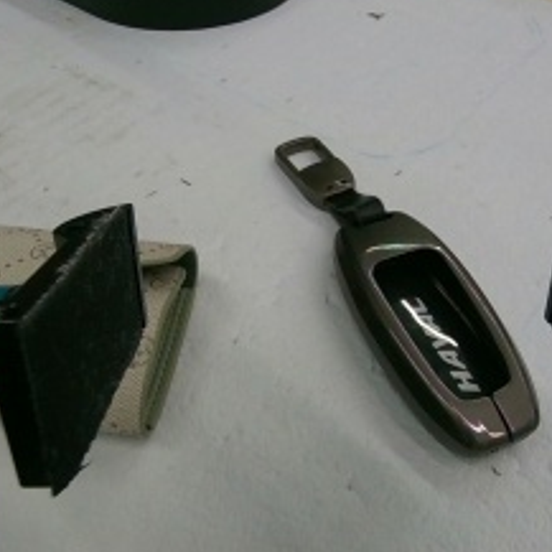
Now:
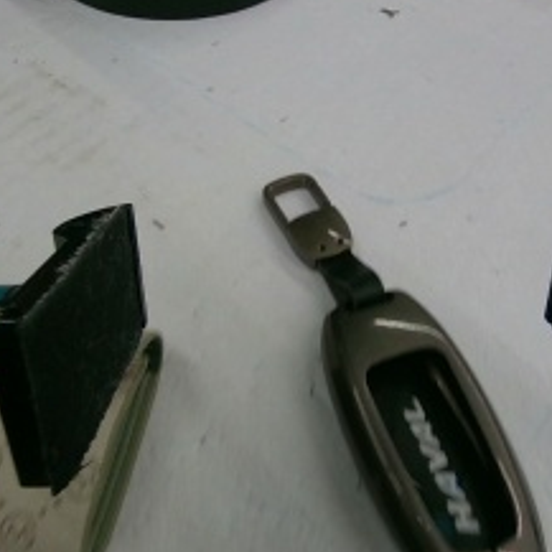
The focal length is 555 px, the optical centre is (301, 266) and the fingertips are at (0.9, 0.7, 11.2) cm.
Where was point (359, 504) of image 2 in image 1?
[375, 382]
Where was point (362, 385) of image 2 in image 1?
[370, 279]
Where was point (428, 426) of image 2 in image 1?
[430, 317]
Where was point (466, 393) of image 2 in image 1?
[465, 289]
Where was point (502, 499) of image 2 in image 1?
[497, 365]
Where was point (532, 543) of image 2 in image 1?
[525, 392]
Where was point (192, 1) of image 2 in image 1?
[202, 14]
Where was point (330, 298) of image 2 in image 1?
[338, 227]
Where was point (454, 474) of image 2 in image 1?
[454, 352]
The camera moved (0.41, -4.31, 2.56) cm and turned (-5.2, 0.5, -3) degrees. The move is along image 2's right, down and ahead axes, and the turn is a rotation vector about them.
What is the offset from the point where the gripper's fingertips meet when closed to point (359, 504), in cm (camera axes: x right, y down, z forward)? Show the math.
Same point in image 1: (375, 382)
Lens distortion: small
Without the rotation = (375, 382) rotated by (5.2, -0.5, 3) degrees = (364, 334)
Shift in y = 334 - 504 = -170 px
Pixels from centre = 334 - 266 = 68 px
Depth = (focal length * move down - pixels from centre * move ahead) / shift = (555 * (-4.31) - 68 * 2.56) / (-170) = (-2392.05 - 174.08) / (-170) = -2566.13 / (-170) = 15.1 cm
Right of the camera = (x - centre x) * depth / focal length = (359 - 301) * 15.1 / 555 = 1.6 cm
Down from the camera = (y - centre y) * depth / focal length = (504 - 266) * 15.1 / 555 = 6.5 cm
From the fingertips = (right, down, depth) - fingertips = (1.6, 6.5, 15.1) - (0.9, 0.7, 11.2) = (0.7, 5.8, 3.9) cm
Between the fingers? no
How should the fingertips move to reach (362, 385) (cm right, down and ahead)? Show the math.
Same point in image 1: (370, 279)
Lens distortion: small
Without the rotation = (370, 279) rotated by (5.2, -0.5, 3) degrees = (366, 232)
Shift in y = 232 - 385 = -153 px
Pixels from centre = 232 - 266 = -34 px
Depth = (focal length * move down - pixels from centre * move ahead) / shift = (555 * (-4.31) - (-34) * 2.56) / (-153) = (-2392.05 - (-87.04)) / (-153) = -2305.01 / (-153) = 15.1 cm
Right of the camera = (x - centre x) * depth / focal length = (362 - 301) * 15.1 / 555 = 1.7 cm
Down from the camera = (y - centre y) * depth / focal length = (385 - 266) * 15.1 / 555 = 3.2 cm
From the fingertips = (right, down, depth) - fingertips = (1.7, 3.2, 15.1) - (0.9, 0.7, 11.2) = (0.8, 2.5, 3.9) cm
Between the fingers? no
